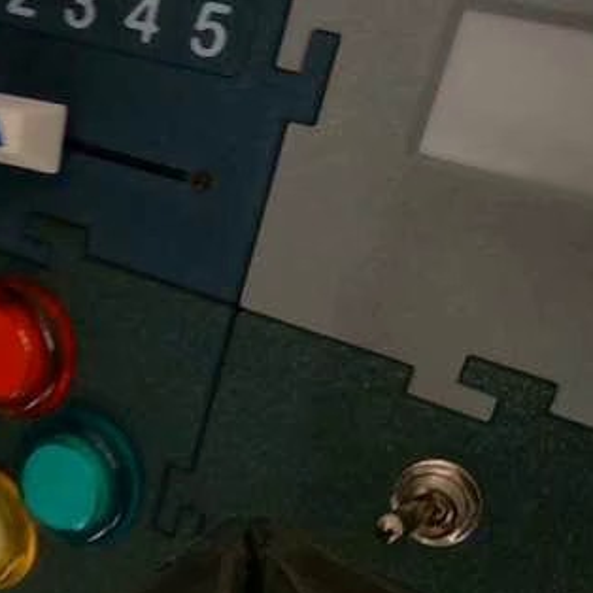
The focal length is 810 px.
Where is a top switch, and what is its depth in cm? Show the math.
Location: (14, 129)
Opposite edges: (8, 162), (20, 97)
Size in pixels = √((20 − 8)² + (162 − 97)²) = 66 px
Real size ≈ 1.4 cm
Depth = focal length × real size ÷ size in pixels = 810 × 1.4 ÷ 66 = 17.2 cm
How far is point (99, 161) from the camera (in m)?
0.17
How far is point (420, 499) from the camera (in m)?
0.16
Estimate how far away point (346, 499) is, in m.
0.16
